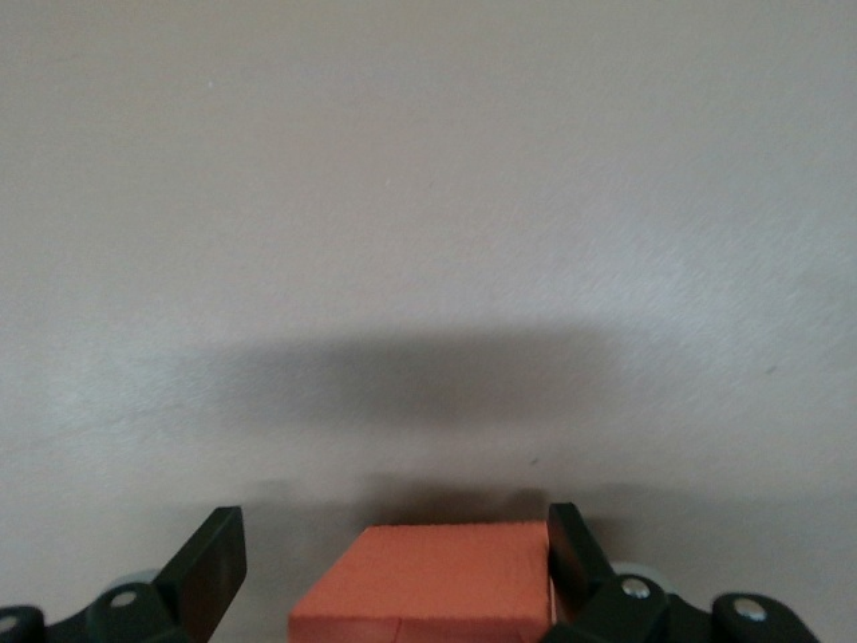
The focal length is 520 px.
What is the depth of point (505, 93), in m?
0.167
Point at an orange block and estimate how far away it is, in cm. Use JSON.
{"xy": [429, 580], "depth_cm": 12.8}
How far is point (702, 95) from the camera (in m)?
0.154
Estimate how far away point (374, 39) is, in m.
0.178
